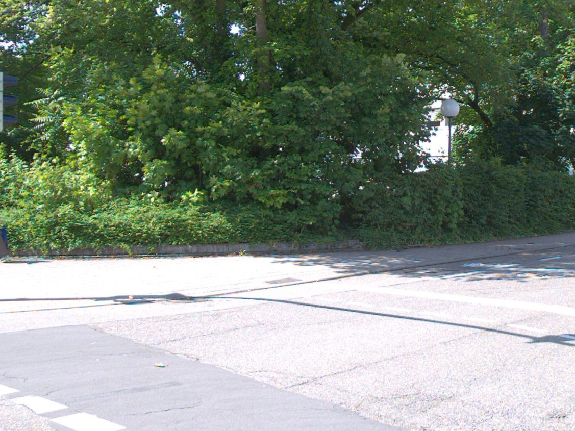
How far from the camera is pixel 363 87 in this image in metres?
18.8

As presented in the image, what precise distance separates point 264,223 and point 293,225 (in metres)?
0.80

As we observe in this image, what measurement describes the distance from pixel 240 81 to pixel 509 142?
423 inches

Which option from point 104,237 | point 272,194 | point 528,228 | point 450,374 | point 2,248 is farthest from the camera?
point 528,228

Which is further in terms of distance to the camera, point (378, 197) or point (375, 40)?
point (375, 40)

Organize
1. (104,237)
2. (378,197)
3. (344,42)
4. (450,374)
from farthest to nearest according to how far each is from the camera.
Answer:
(344,42)
(378,197)
(104,237)
(450,374)

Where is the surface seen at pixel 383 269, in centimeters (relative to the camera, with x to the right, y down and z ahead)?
(190, 100, 1623)

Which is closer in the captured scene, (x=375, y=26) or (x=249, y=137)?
(x=249, y=137)

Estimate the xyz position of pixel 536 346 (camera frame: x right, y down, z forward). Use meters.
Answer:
(2.42, 1.21, 7.95)

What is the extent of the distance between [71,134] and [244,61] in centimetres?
510

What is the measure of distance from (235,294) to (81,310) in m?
2.63

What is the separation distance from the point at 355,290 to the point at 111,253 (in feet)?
21.9

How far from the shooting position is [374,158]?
818 inches

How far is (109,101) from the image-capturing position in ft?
62.6

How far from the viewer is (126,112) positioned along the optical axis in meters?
18.8

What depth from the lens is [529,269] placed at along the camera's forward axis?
15429 mm

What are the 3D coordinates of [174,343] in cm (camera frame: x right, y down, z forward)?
(-114, 123, 845)

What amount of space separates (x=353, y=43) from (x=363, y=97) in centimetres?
379

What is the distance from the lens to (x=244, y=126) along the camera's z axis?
1877 centimetres

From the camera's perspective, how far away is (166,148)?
19.5 metres

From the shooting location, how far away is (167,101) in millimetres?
18183

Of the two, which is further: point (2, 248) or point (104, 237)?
point (104, 237)

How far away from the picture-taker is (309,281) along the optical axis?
1462 cm
